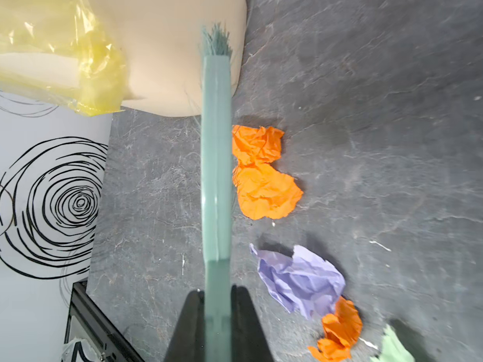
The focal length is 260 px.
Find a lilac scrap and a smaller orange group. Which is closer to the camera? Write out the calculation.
Lilac scrap: at (304, 282), depth ≈ 24.9 cm
Smaller orange group: at (270, 194), depth ≈ 29.1 cm
Compare the depths: 24.9 < 29.1
Closer to the camera: lilac scrap
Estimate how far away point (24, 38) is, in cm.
19.0
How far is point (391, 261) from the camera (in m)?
0.210
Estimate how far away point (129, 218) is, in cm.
51.1
